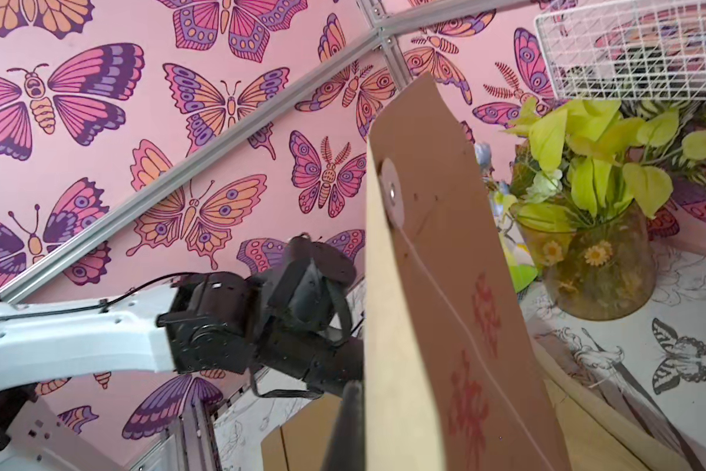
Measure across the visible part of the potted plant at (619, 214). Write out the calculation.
Real span ≈ 27.2 cm
Endpoints: (618, 317), (622, 101)
Apparent span = √((622 − 618)² + (317 − 101)²) = 216 px
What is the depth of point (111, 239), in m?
0.702
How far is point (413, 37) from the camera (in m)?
0.827
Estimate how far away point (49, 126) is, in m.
0.637
